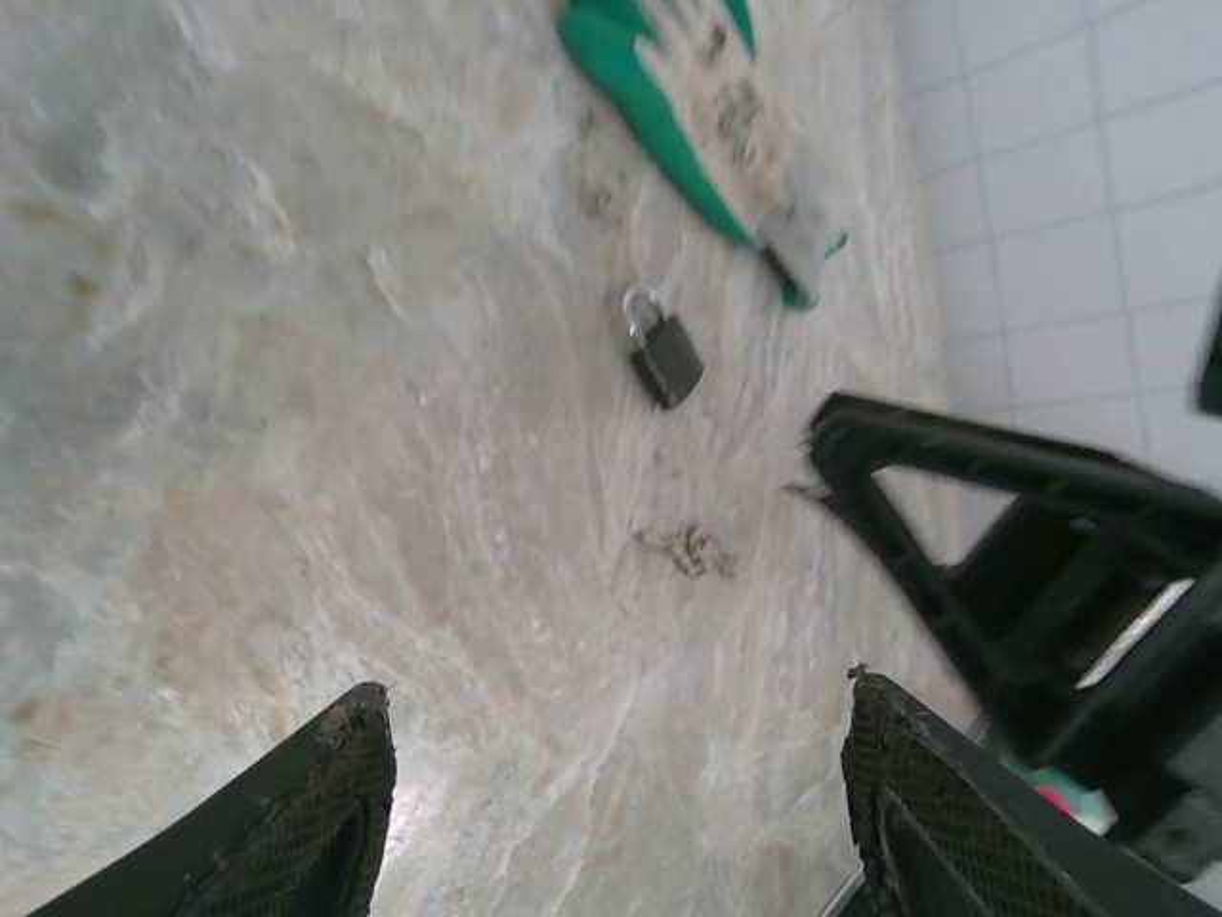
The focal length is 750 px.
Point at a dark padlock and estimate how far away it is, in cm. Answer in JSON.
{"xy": [669, 363], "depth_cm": 31.0}
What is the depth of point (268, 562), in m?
0.196
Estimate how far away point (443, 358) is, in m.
0.241
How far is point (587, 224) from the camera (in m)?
0.296
